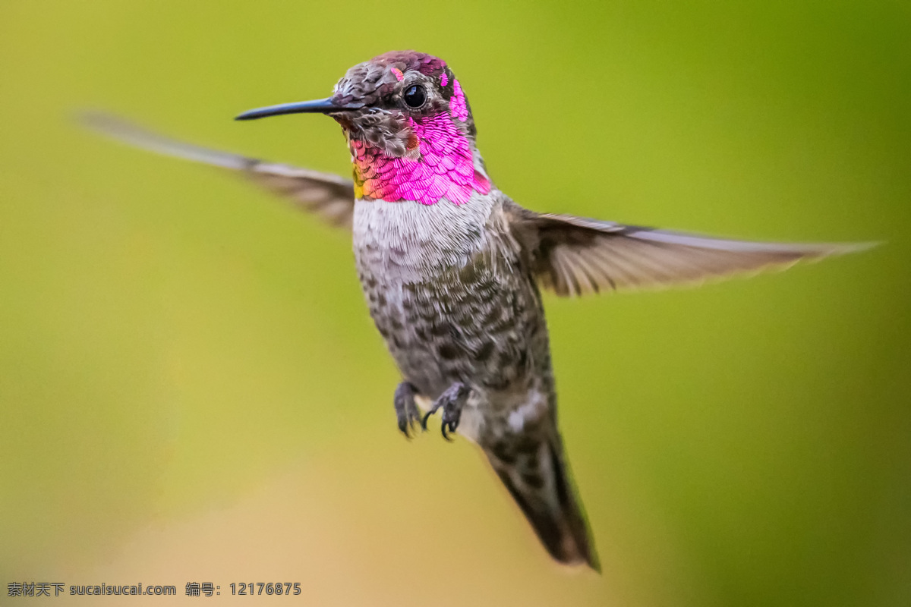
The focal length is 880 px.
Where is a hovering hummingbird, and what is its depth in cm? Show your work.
Location: (469, 269)
Opposite edges: (272, 105), (595, 553)
Span in the image = √((595 − 272)² + (553 − 105)²) = 552 px
Real span ≈ 9.2 cm
Depth = focal length × real span ÷ span in the image = 880 × 9.2 ÷ 552 = 14.7 cm
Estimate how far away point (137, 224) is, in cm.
16.9
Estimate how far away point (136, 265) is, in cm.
16.9
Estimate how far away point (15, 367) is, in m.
0.167
